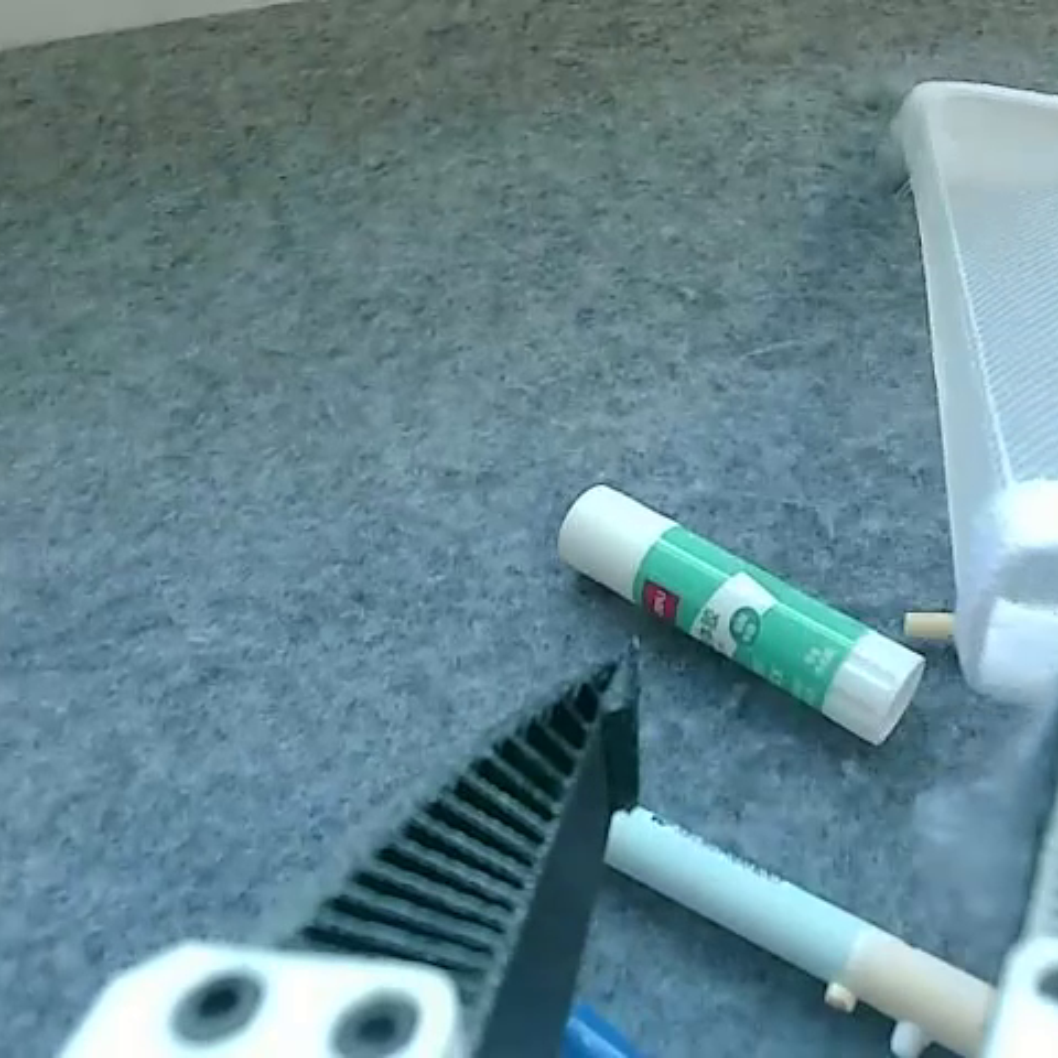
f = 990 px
Query: Along whichever side is longest, how long is the green-and-white glue stick at [858, 677]?
Result: 84 mm
Query: width of the green-and-white glue stick at [858, 677]?
Result: 19 mm
